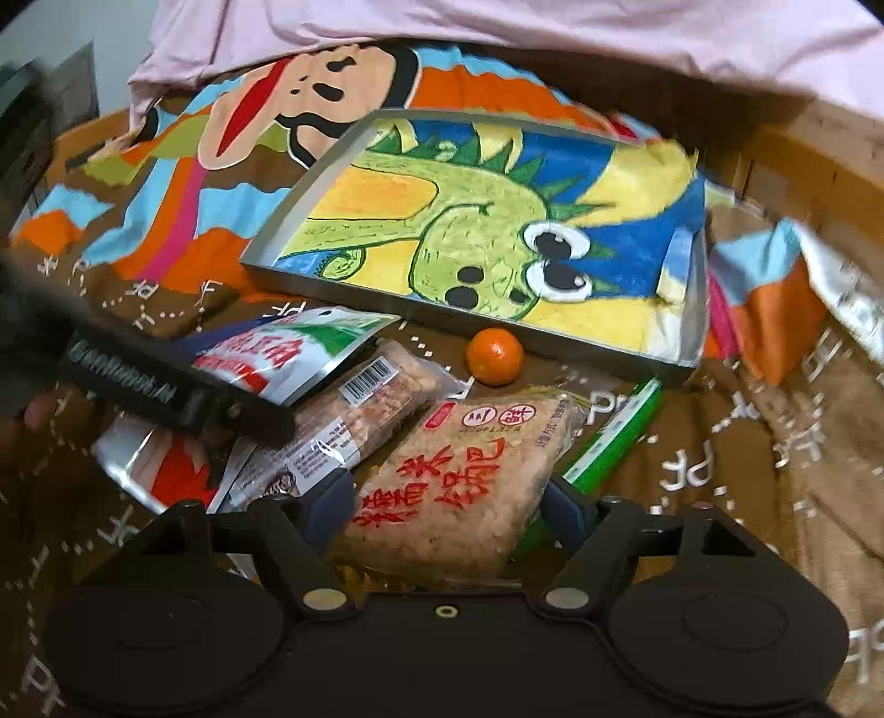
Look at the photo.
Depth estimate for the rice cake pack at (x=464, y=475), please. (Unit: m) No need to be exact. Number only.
0.13
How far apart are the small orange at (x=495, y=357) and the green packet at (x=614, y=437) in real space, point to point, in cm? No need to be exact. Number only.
8
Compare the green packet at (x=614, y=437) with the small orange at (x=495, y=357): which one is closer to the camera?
green packet
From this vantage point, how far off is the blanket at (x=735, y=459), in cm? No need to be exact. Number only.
16
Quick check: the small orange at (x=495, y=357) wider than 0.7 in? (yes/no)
yes
